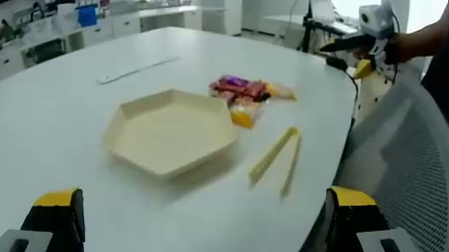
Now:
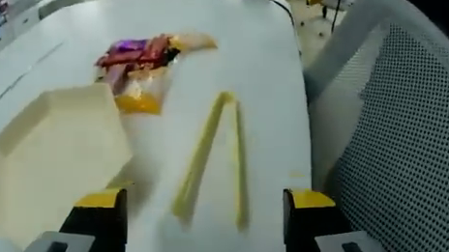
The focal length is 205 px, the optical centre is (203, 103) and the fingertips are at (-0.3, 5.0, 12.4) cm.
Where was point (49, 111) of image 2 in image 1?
[171, 103]
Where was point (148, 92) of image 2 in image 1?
[247, 114]
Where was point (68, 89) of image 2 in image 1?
[194, 94]
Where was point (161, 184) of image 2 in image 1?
[243, 163]
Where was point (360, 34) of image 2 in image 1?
[391, 108]
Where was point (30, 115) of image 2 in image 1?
[155, 100]
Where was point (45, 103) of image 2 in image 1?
[169, 97]
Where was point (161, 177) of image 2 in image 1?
[242, 159]
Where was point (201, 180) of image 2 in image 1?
[267, 169]
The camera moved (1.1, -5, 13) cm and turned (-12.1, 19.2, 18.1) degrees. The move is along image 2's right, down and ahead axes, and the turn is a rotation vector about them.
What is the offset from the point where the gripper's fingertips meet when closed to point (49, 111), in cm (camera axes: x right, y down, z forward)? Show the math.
Same point in image 1: (171, 103)
Lens distortion: too large to triangulate
Estimated depth ≈ 22.5 cm
Right of the camera ≈ -21.2 cm
Down from the camera ≈ 1.1 cm
From the fingertips = (right, down, depth) - fingertips = (-21.2, 1.1, 22.5) - (-0.3, 5.0, 12.4) = (-20.9, -3.9, 10.1) cm
Is that point where the fingertips would close? no
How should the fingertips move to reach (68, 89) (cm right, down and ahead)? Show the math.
Same point in image 1: (194, 94)
Lens distortion: too large to triangulate
Estimated depth ≈ 22.1 cm
Right of the camera ≈ -17.3 cm
Down from the camera ≈ -1.8 cm
From the fingertips = (right, down, depth) - fingertips = (-17.3, -1.8, 22.1) - (-0.3, 5.0, 12.4) = (-17.0, -6.8, 9.7) cm
Is that point where the fingertips would close? no
